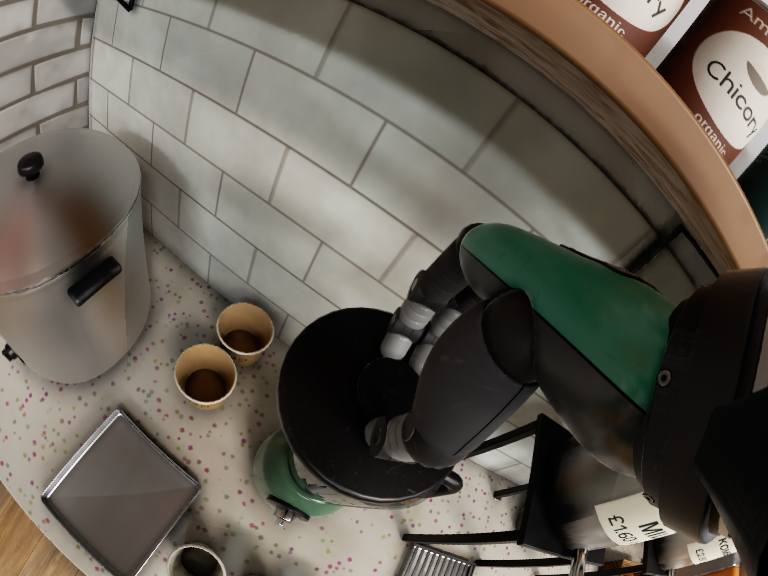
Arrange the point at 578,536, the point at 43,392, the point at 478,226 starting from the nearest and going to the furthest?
the point at 478,226, the point at 578,536, the point at 43,392

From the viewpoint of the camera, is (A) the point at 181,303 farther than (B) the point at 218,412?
Yes

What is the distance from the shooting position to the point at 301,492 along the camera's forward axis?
377 millimetres

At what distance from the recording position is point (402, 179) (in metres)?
0.36

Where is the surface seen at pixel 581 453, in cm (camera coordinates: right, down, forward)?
(25.7, 21.6, 33.9)

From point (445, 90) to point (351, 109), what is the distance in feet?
0.35

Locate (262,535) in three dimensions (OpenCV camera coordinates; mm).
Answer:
(-204, 415, 418)

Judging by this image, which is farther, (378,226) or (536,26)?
(378,226)

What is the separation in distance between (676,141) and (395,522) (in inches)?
27.15

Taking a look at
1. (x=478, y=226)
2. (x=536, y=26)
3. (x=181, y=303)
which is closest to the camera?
(x=536, y=26)

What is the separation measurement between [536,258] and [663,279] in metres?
0.35

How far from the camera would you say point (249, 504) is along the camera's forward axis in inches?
17.43

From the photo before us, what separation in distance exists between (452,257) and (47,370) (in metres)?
0.61

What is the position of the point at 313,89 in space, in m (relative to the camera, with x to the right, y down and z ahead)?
(-0.081, -0.229, 0.328)

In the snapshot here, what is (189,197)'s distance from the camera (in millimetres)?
514

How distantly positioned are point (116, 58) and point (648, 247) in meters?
0.91

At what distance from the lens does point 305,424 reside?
18.1cm

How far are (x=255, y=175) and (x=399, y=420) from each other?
41.3 centimetres

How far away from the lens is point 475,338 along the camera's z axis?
0.10 meters

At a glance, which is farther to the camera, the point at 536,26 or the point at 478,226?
the point at 478,226

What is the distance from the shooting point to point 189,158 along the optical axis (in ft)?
1.50

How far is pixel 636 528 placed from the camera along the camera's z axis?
8.91 inches

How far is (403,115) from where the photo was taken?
31.5 centimetres
